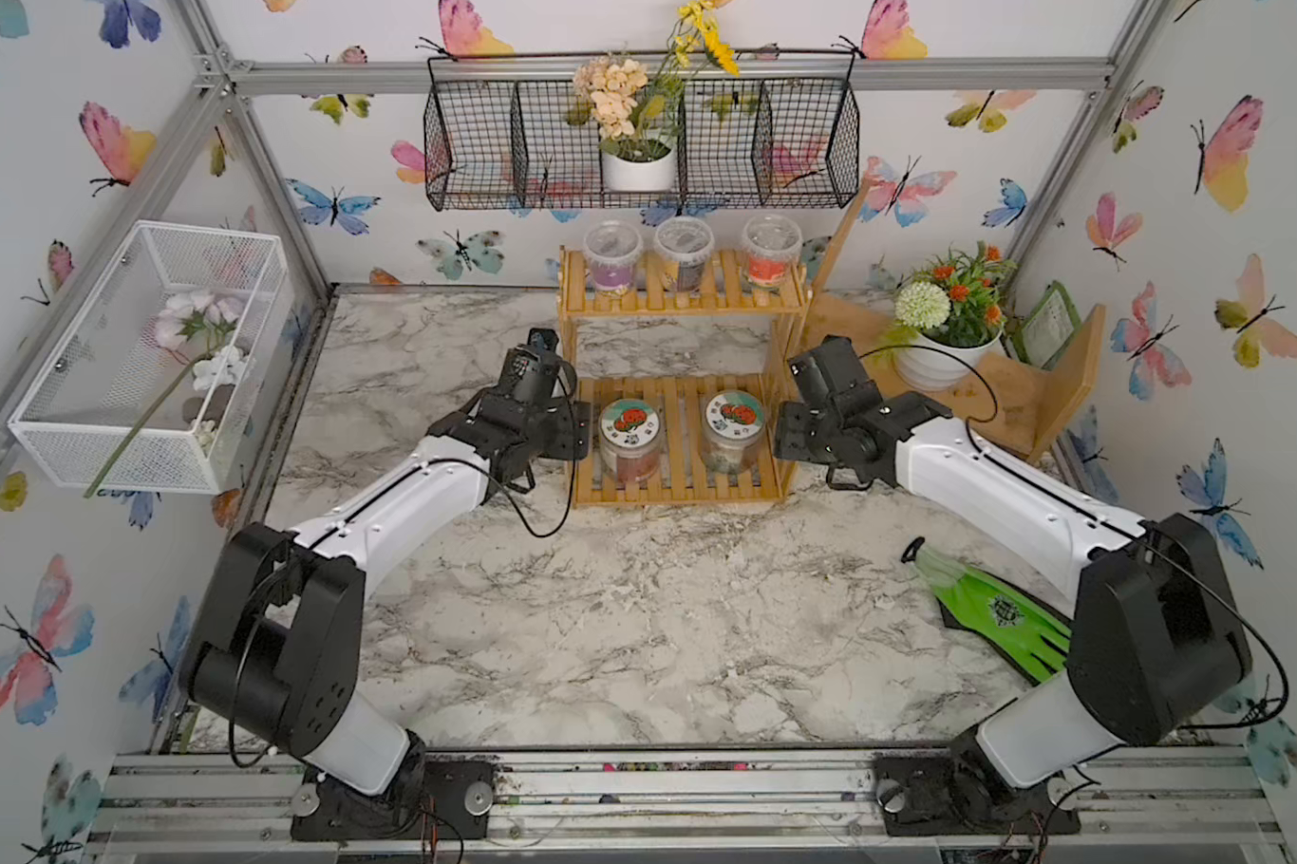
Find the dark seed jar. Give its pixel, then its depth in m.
(686, 240), 0.816 m
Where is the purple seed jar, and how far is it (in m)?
(611, 248), 0.805 m
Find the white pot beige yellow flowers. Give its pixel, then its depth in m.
(633, 103), 0.838 m
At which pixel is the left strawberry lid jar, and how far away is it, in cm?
(628, 429), 92.5 cm
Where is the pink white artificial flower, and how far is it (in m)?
(190, 324), 0.756 m
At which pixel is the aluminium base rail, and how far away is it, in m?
(1204, 814), 0.747 m
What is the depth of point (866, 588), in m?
0.906
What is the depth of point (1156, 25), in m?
0.885
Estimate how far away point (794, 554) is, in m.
0.935
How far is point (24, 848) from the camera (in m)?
0.658
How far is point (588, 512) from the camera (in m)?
0.966
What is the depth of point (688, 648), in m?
0.858
